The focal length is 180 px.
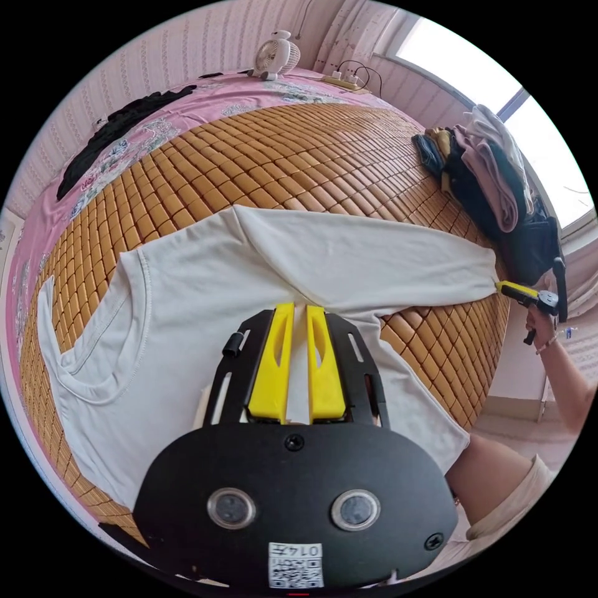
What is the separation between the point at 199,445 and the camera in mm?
41

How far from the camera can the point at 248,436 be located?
0.152 ft

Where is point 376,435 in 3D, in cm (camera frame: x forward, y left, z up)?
(4.6, -2.6, -4.4)

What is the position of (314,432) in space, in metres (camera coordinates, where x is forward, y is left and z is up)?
(0.049, -0.004, -0.041)

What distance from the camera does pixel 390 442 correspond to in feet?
0.144

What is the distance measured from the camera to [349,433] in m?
0.048

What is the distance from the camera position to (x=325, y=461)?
0.040 meters

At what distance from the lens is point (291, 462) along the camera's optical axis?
0.040m

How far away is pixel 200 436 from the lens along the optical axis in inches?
1.71

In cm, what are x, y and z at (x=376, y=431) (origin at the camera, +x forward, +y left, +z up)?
(4.8, -2.6, -4.3)

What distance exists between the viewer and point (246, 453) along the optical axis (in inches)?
1.63

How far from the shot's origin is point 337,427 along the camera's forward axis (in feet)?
0.164
